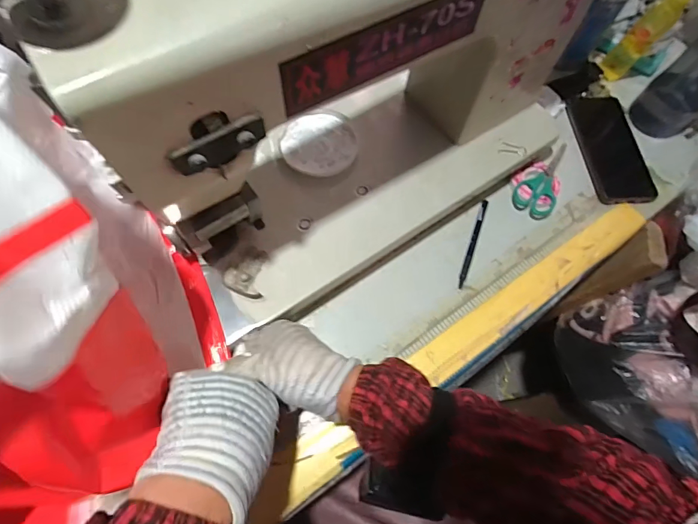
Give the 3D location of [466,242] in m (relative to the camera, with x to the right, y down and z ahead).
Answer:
(0.143, -0.024, 0.477)

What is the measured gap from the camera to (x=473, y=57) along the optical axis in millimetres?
367

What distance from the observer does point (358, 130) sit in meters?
0.464

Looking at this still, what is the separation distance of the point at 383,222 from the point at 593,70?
17.15 inches

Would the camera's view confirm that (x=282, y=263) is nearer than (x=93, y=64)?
No

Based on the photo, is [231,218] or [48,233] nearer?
[48,233]

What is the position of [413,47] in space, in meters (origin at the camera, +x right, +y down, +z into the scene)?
(0.046, -0.151, 0.275)

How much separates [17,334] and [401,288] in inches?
13.92

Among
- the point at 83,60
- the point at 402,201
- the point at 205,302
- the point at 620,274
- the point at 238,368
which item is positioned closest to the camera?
the point at 83,60

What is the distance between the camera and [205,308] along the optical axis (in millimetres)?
384

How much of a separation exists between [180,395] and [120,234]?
0.585 ft

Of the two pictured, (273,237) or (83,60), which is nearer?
(83,60)

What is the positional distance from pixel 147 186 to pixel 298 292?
185 millimetres

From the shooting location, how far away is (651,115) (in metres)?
0.549

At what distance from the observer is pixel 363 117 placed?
18.46 inches

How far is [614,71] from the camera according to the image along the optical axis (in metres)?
0.566

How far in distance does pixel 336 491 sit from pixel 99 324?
15.81 inches

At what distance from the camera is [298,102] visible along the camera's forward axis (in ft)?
0.839

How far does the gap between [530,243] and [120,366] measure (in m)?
0.441

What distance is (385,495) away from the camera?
0.331 meters

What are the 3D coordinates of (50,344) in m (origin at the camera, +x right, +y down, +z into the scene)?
(-0.136, 0.038, 0.184)

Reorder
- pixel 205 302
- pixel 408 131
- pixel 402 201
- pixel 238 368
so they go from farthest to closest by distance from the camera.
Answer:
pixel 408 131 → pixel 402 201 → pixel 205 302 → pixel 238 368

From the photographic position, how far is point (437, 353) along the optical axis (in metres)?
0.429
